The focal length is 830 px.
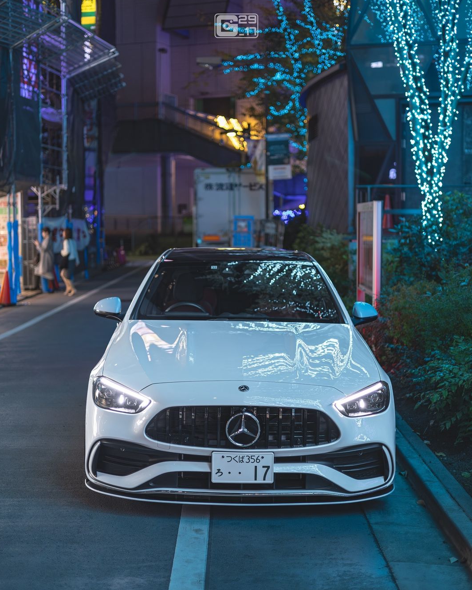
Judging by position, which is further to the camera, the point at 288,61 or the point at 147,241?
the point at 147,241

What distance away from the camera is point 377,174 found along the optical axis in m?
20.4

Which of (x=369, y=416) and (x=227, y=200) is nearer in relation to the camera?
(x=369, y=416)

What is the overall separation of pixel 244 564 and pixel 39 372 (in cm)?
626

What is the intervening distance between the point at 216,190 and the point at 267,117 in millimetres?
4726

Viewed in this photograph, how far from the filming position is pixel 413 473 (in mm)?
5633

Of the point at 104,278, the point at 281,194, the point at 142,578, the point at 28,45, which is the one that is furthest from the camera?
the point at 281,194

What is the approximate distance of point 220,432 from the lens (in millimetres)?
4661

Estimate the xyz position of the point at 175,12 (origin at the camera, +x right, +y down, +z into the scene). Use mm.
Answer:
(-3447, -16099, 46953)

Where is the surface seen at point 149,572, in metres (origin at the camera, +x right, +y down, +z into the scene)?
(-0.43, 1.38, 4.10)

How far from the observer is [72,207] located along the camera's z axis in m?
28.0

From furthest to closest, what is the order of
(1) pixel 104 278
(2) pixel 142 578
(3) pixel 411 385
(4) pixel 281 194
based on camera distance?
(4) pixel 281 194 → (1) pixel 104 278 → (3) pixel 411 385 → (2) pixel 142 578

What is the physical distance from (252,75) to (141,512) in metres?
30.0

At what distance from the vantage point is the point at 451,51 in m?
14.9

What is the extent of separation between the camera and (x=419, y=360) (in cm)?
834

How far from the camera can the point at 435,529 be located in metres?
4.77

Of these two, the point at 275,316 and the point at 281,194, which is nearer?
the point at 275,316

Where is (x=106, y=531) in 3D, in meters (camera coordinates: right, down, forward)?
(-0.73, 1.33, 4.65)

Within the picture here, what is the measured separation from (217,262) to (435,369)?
2.19m

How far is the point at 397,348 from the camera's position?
9101mm

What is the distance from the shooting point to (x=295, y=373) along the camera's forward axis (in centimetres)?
496

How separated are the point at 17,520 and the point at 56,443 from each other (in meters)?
1.82

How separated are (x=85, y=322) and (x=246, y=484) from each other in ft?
35.6
